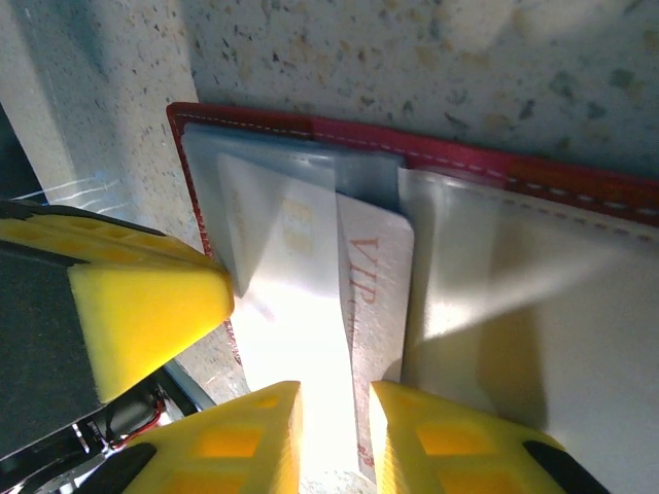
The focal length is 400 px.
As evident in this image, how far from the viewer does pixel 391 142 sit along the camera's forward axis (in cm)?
6.7

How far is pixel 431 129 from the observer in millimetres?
64

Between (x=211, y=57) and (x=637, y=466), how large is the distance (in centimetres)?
11.9

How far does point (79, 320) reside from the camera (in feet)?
0.30

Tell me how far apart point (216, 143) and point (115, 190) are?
166 mm

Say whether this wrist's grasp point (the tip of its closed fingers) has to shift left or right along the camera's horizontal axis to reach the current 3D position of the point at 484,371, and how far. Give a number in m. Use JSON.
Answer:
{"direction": "right", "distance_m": 0.027}

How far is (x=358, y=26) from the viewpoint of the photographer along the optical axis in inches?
2.59

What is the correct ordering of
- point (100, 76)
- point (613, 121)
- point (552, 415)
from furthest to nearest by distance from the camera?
1. point (100, 76)
2. point (552, 415)
3. point (613, 121)

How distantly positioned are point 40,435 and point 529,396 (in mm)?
111

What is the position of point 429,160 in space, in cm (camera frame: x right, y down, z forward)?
(1.6, -1.4, 6.3)

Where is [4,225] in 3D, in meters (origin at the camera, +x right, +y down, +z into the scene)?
(-0.086, -0.007, 0.105)

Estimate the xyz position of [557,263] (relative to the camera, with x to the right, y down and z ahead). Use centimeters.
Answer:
(3.2, 0.2, 5.6)

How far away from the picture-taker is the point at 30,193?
55.5 cm

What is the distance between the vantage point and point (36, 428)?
0.318ft

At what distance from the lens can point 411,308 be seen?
0.257ft

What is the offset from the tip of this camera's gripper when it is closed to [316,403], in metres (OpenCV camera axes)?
(-0.006, 0.011, 0.026)

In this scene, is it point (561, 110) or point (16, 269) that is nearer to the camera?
point (561, 110)

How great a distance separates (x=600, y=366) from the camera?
58 millimetres

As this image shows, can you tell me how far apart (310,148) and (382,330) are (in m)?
0.04

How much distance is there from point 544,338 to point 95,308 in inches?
3.66

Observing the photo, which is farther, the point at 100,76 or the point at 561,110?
the point at 100,76

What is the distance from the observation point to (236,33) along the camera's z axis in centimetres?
9.0

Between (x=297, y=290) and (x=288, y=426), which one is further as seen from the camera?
(x=297, y=290)

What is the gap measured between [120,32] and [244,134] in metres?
0.08

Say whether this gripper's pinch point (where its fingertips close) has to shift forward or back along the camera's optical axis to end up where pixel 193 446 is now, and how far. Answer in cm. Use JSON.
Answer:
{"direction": "back", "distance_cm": 2.8}

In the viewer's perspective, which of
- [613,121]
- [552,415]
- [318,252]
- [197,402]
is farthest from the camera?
[197,402]

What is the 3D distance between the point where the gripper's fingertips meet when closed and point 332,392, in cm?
1.8
